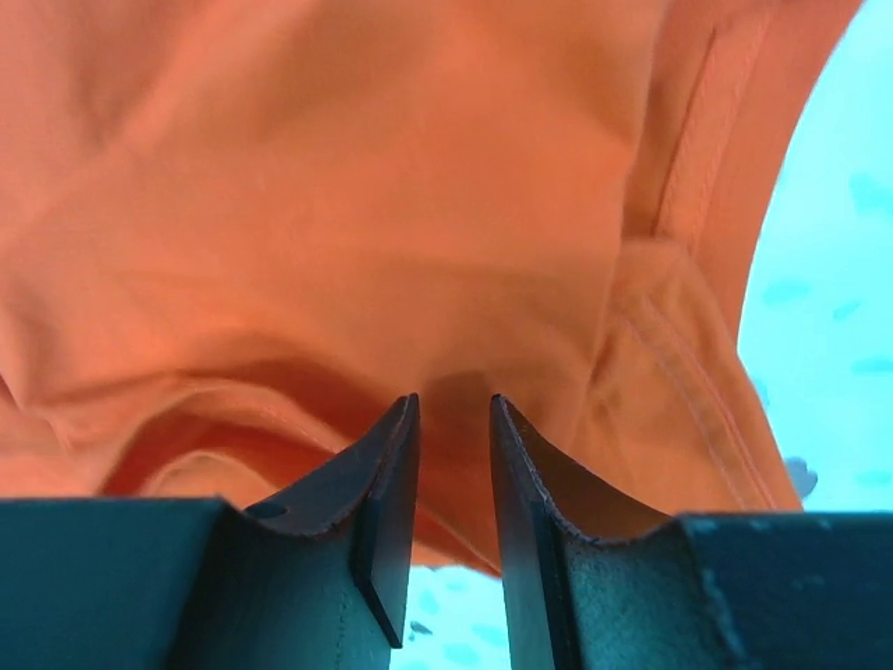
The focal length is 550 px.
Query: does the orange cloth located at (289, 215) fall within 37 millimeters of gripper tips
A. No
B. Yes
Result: A
